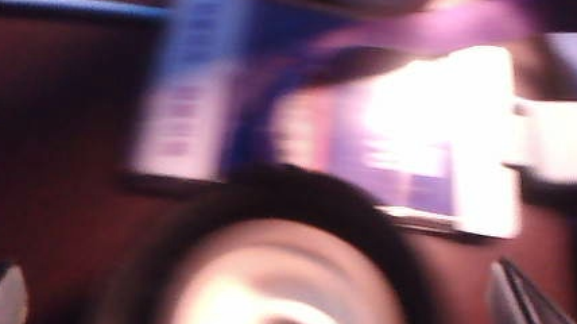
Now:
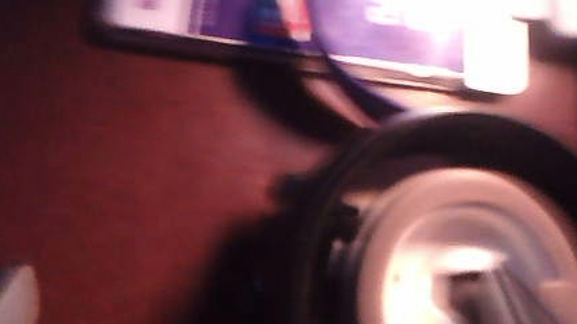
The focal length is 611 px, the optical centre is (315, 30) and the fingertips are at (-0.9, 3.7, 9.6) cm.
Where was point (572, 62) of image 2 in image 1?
[553, 205]
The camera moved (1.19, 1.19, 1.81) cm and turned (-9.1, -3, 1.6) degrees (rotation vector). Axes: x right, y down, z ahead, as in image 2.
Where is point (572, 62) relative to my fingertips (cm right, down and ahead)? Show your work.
Match in image 1: (553, 205)
Lens distortion: small
Corrected for the turn = (553, 205) rotated by (9.1, 3, -1.6) degrees = (586, 99)
Disparity in y = 99 − 62 = 37 px
Pixels from centre = 99 − 30 = 69 px
Depth = (focal length × move down − pixels from centre × move ahead) / disparity = (611 × 1.19 − 69 × 1.81) / 37 = (727.09 − 124.89) / 37 = 602.2 / 37 = 16.3 cm
Right of the camera = (x − centre x) × depth / focal length = (572 − 315) × 16.3 / 611 = 6.9 cm
Down from the camera = (y − centre y) × depth / focal length = (62 − 30) × 16.3 / 611 = 0.9 cm
From the fingertips = (right, down, depth) − fingertips = (6.9, 0.9, 16.3) − (-0.9, 3.7, 9.6) = (7.8, -2.8, 6.7) cm
Between the fingers? no
